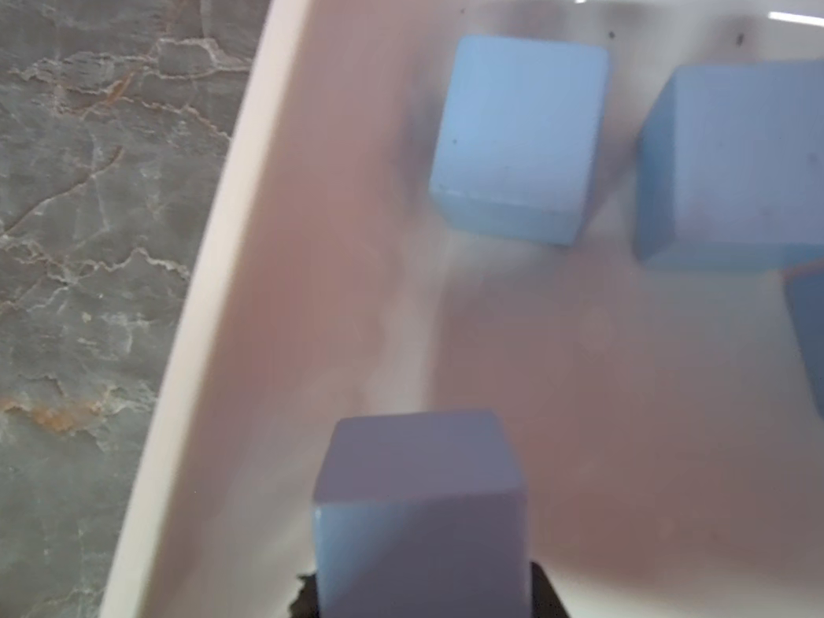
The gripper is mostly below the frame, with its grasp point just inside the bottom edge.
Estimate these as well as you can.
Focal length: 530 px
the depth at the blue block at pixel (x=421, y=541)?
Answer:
7 cm.
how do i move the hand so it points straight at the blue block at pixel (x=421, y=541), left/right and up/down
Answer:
Left by 0 cm, then up by 3 cm.
